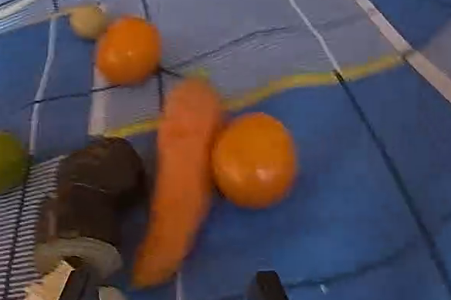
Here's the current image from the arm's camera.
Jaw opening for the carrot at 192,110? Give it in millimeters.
24 mm
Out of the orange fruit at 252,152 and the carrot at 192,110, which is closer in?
the orange fruit
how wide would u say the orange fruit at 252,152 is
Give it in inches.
1.3 in
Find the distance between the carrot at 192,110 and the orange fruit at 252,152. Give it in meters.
0.041 m
